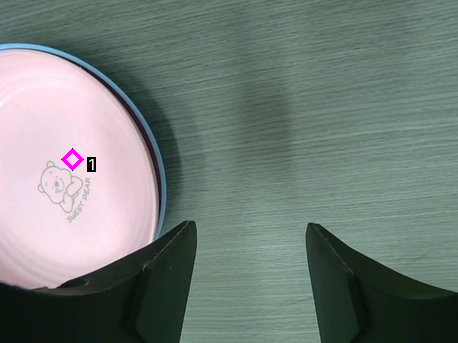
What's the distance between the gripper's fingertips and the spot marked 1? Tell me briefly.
The gap is 172 millimetres.
